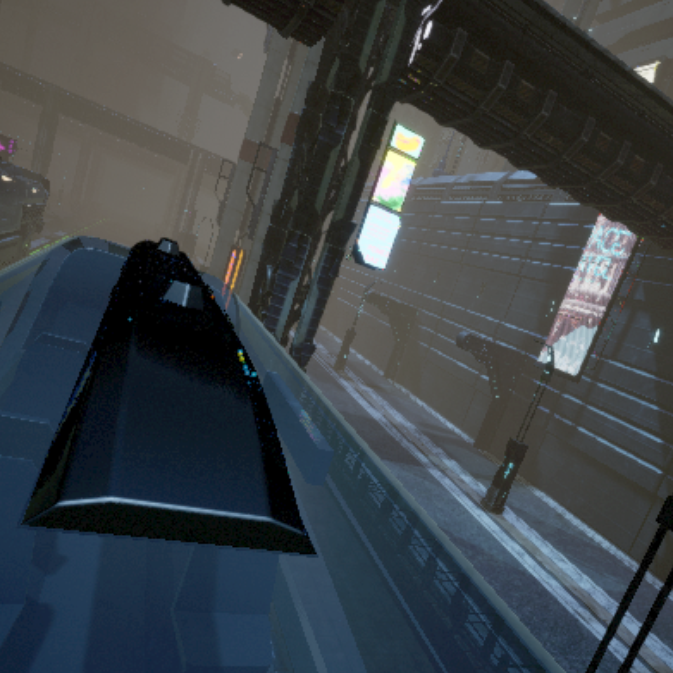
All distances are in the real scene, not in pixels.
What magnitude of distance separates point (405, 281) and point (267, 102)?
14.1 metres

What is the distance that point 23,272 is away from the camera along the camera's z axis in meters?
36.3

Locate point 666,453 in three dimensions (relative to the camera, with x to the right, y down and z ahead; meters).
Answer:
(10.89, 3.83, 16.61)

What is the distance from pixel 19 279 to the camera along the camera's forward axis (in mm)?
33993

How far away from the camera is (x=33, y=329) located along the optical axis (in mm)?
7480

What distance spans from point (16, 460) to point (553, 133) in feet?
47.9

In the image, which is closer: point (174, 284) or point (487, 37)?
point (174, 284)

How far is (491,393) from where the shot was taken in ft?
81.5

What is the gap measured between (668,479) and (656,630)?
575 cm

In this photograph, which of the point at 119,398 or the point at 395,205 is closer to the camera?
the point at 119,398

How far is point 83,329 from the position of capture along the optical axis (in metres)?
6.44

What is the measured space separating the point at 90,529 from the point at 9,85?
68.3 meters

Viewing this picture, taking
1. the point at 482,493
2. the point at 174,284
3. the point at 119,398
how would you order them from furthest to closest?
the point at 482,493 > the point at 174,284 > the point at 119,398

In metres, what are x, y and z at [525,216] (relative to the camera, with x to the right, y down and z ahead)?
(9.68, -5.92, 28.08)

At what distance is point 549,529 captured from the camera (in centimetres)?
1701

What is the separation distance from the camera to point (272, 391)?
494 cm

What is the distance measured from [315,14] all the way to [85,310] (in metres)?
9.10

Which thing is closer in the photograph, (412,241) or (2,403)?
(2,403)

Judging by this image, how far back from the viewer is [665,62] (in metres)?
37.8

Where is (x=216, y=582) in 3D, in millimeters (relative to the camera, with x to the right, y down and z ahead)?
(-655, 1364, 2958)

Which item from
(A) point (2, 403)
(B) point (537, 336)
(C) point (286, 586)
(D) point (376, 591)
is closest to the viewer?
(C) point (286, 586)

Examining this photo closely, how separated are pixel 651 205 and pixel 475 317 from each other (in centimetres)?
1426

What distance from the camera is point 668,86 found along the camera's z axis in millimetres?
37395
